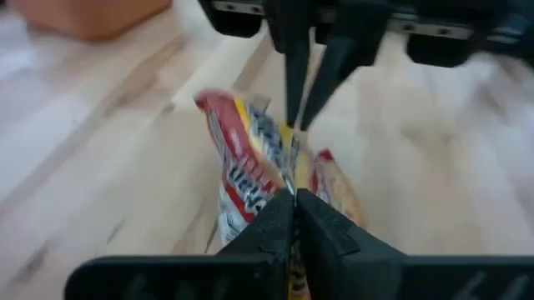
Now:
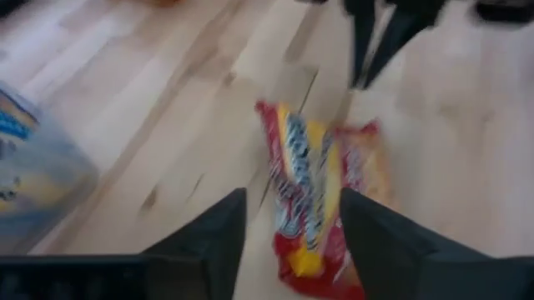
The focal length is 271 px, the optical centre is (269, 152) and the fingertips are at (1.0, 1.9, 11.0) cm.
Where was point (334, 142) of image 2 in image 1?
[302, 154]
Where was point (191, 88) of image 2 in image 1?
[118, 120]
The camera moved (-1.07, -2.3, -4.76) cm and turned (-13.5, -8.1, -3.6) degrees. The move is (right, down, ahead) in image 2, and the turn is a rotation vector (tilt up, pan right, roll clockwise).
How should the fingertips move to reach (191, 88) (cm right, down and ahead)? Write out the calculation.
Same point in image 1: (118, 120)
Lens distortion: small
Corrected for the turn = (118, 120) rotated by (13.5, 8.1, 3.6) degrees = (162, 48)
Disparity in y = 48 - 88 = -40 px
Pixels from centre = 48 - 152 = -104 px
Depth = (focal length * move down - pixels from centre * move ahead) / disparity = (271 * (-2.3) - (-104) * (-4.76)) / (-40) = (-623.3 - 495.04) / (-40) = -1118.34 / (-40) = 28.0 cm
Right of the camera = (x - centre x) * depth / focal length = (191 - 269) * 28.0 / 271 = -8.1 cm
Down from the camera = (y - centre y) * depth / focal length = (88 - 152) * 28.0 / 271 = -6.6 cm
From the fingertips = (right, down, depth) - fingertips = (-8.1, -6.6, 28.0) - (1.0, 1.9, 11.0) = (-9.1, -8.5, 17.0) cm
Between the fingers? no
